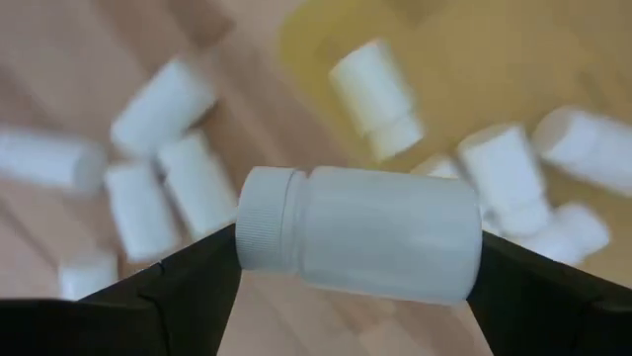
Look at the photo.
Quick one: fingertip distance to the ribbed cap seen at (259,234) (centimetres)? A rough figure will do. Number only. 3
